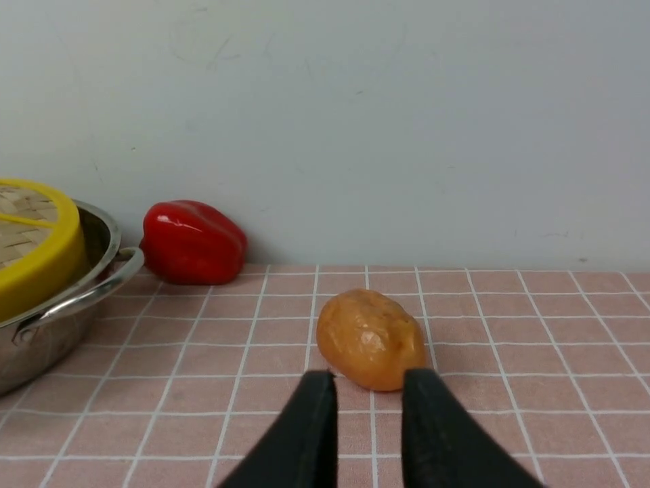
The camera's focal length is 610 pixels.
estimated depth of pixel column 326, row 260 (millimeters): 622
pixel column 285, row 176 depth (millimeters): 585
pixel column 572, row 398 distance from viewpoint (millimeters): 419
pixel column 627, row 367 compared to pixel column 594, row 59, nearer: pixel column 627, row 367
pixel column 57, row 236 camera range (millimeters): 471
